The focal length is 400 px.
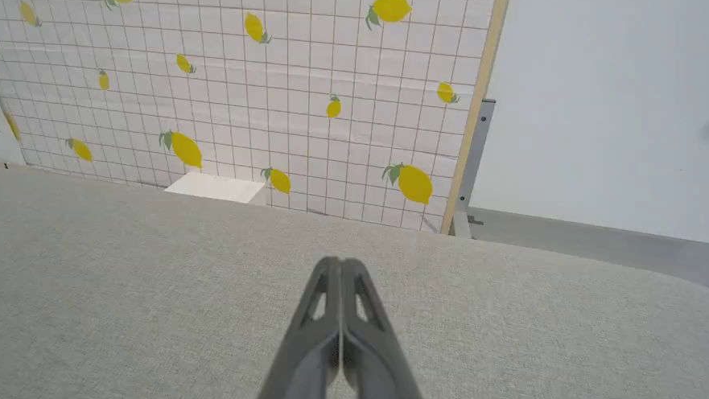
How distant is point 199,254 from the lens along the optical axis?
365mm

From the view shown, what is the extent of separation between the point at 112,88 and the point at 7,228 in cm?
70.3

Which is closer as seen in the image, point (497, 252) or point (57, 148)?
point (497, 252)

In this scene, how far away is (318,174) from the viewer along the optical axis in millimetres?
967

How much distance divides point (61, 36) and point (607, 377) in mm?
1205

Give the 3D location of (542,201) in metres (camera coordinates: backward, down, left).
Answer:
(-1.096, 0.008, -0.500)

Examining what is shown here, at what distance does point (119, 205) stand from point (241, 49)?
0.54 m

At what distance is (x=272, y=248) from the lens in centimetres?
38.8

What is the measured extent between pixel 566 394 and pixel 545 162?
87.9 cm

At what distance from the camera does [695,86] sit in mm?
921

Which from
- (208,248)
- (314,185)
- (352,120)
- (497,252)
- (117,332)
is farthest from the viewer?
(314,185)

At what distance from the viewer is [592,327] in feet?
1.10

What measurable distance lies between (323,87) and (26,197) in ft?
1.94

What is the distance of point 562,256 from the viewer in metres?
0.45

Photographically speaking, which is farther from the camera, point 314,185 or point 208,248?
point 314,185

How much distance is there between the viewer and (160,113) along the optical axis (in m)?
0.97

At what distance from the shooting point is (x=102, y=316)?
0.28 metres

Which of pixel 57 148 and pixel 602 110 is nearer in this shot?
pixel 602 110

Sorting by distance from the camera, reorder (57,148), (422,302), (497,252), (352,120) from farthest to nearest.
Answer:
(57,148) → (352,120) → (497,252) → (422,302)

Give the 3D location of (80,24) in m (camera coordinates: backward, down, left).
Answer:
(-0.902, -0.408, 0.636)

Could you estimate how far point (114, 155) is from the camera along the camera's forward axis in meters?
1.06

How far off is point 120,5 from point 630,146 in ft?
4.00

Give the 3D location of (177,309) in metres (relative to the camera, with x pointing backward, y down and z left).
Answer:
(-0.299, 0.086, 0.139)
